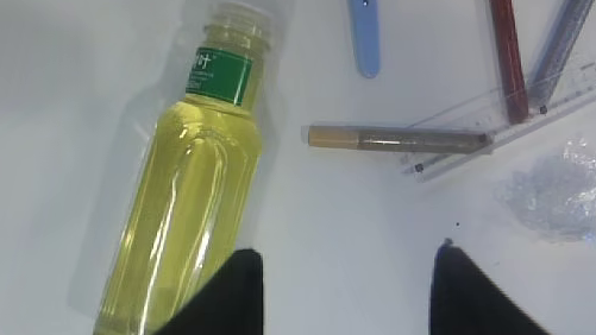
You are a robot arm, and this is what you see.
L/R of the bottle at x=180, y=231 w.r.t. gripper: left
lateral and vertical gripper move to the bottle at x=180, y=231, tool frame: left by 8.7 cm, down by 8.5 cm
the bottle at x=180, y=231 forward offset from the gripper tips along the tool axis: 16.8 cm
